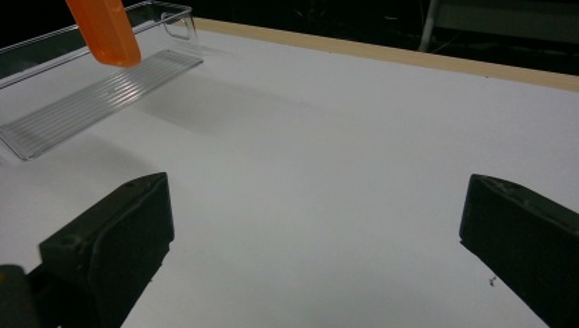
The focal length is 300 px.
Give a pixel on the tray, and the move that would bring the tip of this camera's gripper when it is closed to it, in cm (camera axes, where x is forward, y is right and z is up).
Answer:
[88, 103], offset (25.6, -26.0, 8.2)

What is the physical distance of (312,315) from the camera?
0.173 m

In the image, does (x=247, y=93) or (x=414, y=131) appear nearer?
(x=414, y=131)

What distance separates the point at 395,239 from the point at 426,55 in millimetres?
351

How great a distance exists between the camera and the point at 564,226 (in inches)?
2.46

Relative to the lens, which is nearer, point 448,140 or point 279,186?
point 279,186

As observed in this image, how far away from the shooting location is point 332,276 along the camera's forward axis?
0.618 ft

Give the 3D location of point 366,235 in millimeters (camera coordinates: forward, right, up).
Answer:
(208, 54, -51)

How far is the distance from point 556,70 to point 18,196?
207.9 centimetres

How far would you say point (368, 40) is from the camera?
5.856 feet

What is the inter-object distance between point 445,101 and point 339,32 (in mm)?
1797

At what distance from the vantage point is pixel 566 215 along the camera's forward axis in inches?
2.60

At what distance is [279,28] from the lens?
1.578 meters

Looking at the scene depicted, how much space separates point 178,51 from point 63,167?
250mm

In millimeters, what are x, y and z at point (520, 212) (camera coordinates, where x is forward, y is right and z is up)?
(71, 56, -12)

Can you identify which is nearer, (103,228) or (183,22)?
(103,228)

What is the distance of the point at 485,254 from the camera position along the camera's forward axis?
0.082 m

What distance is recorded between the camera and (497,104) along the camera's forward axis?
0.305 metres
